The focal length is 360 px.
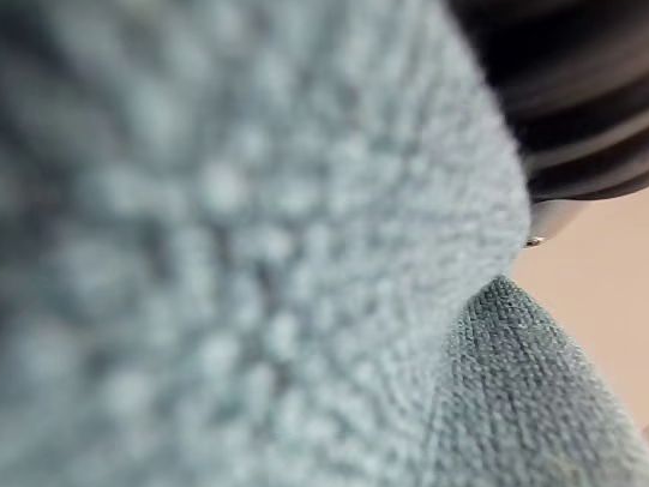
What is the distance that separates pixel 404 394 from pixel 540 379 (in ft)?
0.115

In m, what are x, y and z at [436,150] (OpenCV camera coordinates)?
(0.020, -0.016, 0.064)

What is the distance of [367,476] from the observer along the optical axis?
53 millimetres

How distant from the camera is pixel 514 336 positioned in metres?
0.085

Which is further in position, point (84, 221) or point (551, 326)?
point (551, 326)

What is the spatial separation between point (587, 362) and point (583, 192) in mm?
39

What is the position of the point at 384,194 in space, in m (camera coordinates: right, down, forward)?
(0.011, -0.009, 0.066)

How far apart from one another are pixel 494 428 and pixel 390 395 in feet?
0.076

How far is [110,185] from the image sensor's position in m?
0.050

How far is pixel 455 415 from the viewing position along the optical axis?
66 mm

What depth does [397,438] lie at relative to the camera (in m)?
0.057

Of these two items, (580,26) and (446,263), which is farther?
(446,263)

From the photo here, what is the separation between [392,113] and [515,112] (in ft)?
0.085

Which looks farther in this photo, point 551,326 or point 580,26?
point 551,326

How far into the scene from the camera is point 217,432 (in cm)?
5.7

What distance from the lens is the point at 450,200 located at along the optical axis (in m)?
0.068

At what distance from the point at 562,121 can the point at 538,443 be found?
0.056m

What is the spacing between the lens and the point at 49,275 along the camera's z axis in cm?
5.8

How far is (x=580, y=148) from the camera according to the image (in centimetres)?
6.3

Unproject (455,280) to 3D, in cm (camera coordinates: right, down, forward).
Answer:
(2.8, 0.8, 7.6)
